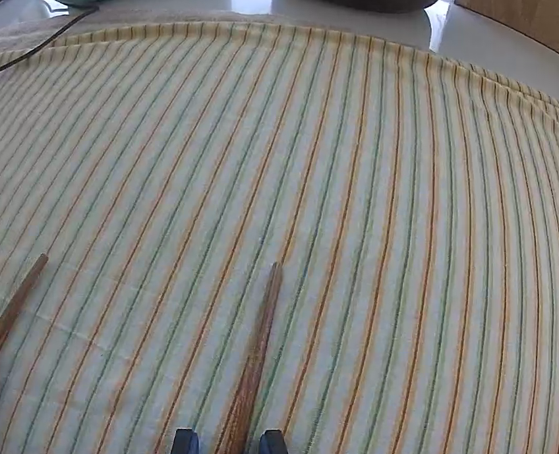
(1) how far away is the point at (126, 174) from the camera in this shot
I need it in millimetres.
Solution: 171 mm
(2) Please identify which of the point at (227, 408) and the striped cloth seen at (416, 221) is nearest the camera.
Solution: the point at (227, 408)
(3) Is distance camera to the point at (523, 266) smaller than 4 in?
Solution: no
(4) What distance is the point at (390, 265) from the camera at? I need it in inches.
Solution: 6.0 in
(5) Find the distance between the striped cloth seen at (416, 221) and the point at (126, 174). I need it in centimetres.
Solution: 12.6 cm
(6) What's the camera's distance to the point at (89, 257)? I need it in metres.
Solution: 0.146 m
